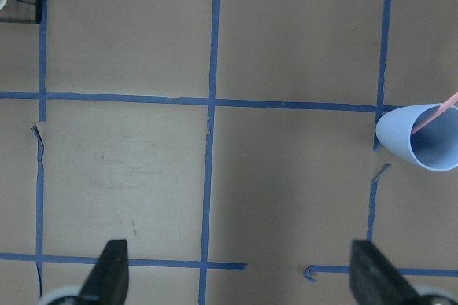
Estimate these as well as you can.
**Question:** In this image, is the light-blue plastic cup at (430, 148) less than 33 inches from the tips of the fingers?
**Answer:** Yes.

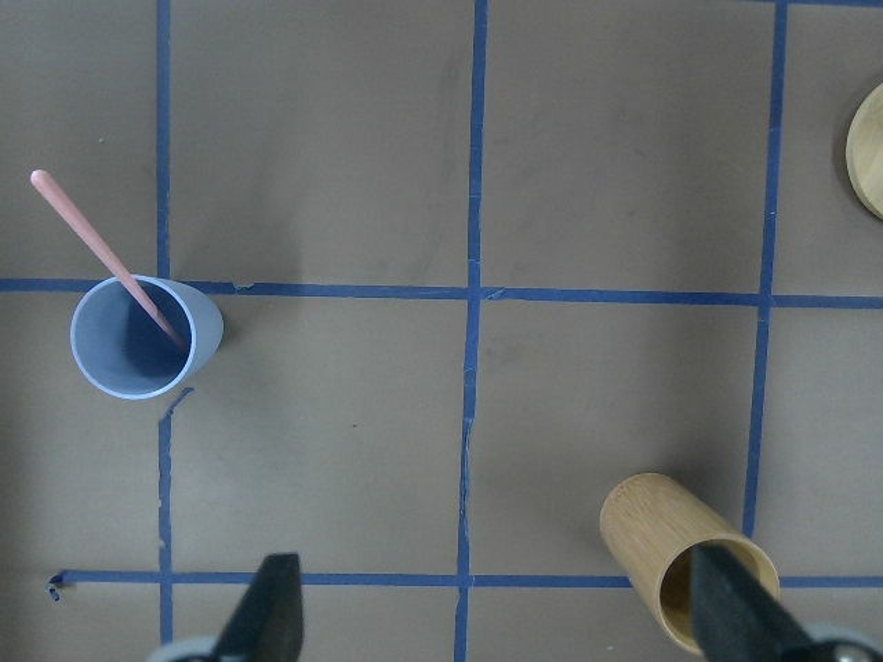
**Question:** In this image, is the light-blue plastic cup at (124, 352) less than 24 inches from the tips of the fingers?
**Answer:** Yes.

